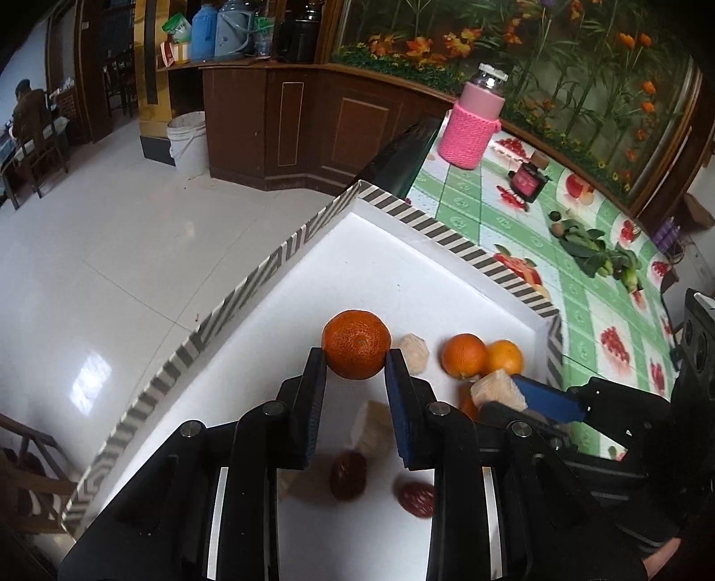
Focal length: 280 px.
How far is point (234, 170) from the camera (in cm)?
136.1
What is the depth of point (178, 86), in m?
1.078
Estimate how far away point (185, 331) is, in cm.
90.1
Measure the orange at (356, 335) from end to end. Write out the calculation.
Real size ~ 3.2 cm
Edges: (356, 310), (356, 379)
Apparent size = 379 - 310 = 69 px
